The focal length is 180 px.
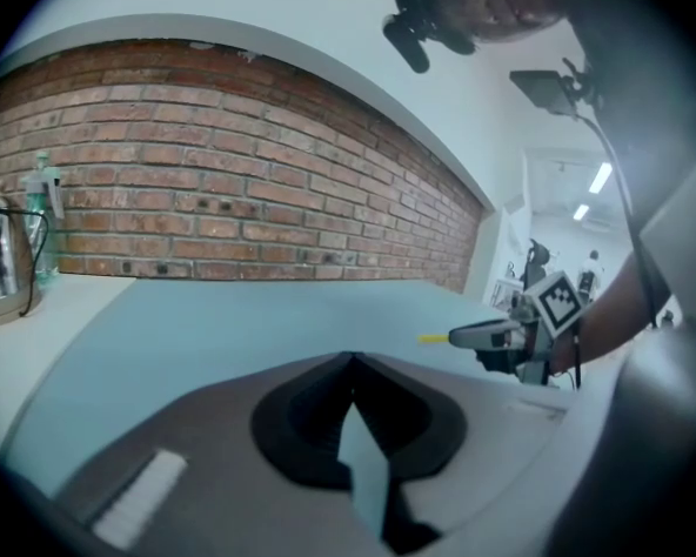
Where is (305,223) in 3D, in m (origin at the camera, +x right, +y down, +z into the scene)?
(-0.133, -0.169, 0.530)

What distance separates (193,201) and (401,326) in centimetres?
60.2

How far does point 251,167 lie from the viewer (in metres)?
0.390

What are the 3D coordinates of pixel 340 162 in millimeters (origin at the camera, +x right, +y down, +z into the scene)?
(-25, -383, 524)

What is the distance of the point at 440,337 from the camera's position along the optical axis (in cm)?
25.3

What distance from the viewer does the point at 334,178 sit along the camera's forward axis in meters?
0.532

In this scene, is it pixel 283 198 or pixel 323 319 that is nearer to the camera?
pixel 323 319

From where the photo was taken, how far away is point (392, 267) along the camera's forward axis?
0.822 metres

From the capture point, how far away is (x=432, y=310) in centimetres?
54.1

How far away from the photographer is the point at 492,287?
1526mm

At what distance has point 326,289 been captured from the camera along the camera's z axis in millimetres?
555

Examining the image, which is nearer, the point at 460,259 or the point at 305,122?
the point at 305,122

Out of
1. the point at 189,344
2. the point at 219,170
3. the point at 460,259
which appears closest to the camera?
the point at 189,344

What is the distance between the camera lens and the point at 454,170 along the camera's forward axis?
812mm

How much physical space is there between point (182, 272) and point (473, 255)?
196.5cm

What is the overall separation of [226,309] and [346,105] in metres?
0.711

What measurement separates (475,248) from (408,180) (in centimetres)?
120.5

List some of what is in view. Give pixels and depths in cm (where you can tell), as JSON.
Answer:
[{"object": "brick wall", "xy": [229, 208], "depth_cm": 39.7}, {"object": "bottle", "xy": [41, 196]}]
